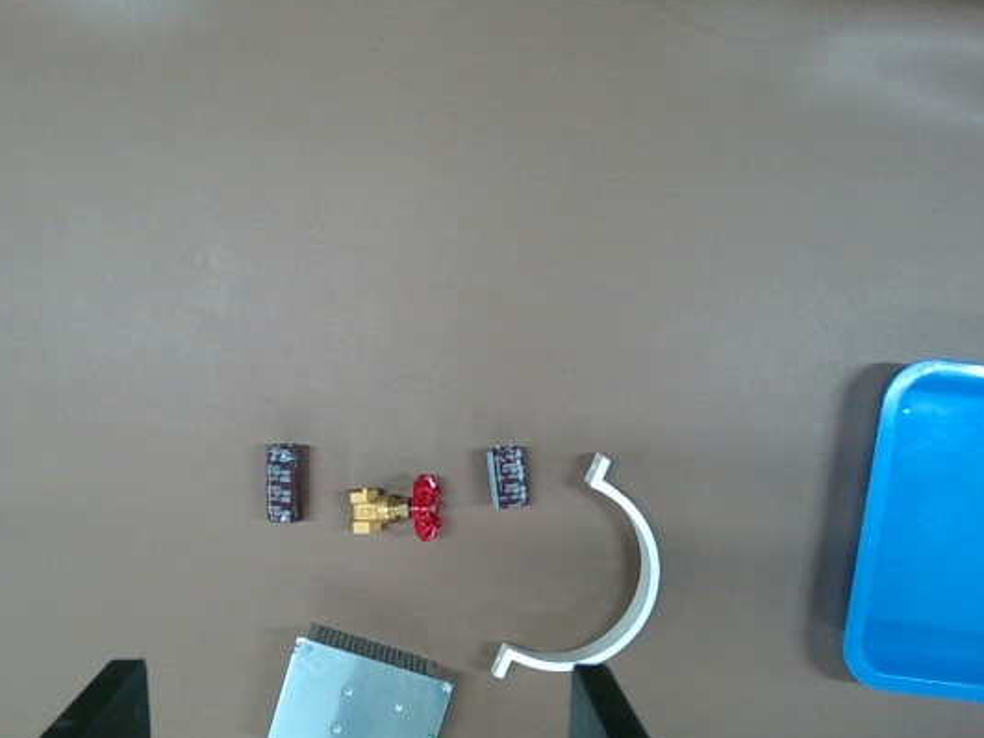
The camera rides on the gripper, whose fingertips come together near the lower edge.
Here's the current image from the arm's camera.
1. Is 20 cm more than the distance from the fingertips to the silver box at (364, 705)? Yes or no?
no
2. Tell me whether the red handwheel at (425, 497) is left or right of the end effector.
Relative to the end effector, the red handwheel at (425, 497) falls on the right.
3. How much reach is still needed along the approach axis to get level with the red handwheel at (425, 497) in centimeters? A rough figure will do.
To be level with the red handwheel at (425, 497), the gripper must still advance 39 cm.
